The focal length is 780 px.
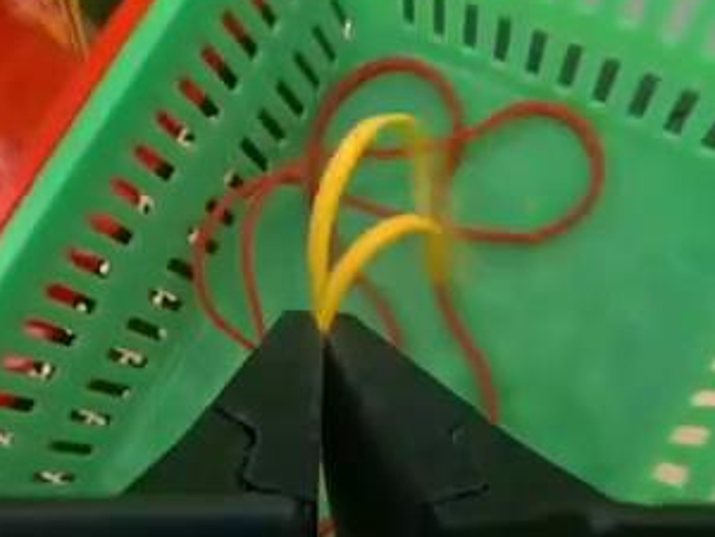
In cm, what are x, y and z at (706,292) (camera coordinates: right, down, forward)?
(6.3, 0.4, 14.9)

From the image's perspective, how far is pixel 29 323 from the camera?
0.128 m

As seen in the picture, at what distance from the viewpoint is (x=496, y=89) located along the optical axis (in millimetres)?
164

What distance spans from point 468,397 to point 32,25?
0.449 feet

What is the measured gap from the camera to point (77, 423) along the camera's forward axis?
14.8 cm

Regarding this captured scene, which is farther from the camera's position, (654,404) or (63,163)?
(654,404)

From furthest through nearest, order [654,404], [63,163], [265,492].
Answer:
[654,404] > [63,163] > [265,492]

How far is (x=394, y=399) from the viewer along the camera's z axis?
0.079 meters

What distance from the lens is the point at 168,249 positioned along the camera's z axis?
14.7 cm

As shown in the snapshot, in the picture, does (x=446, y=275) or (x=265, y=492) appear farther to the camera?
(x=446, y=275)

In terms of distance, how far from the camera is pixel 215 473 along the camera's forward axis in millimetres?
62

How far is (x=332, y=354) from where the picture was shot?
0.092m

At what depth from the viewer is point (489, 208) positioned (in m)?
0.162

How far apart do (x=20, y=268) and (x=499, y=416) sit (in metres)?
0.091

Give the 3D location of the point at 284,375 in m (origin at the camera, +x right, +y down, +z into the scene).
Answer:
(-0.008, 0.011, 0.083)
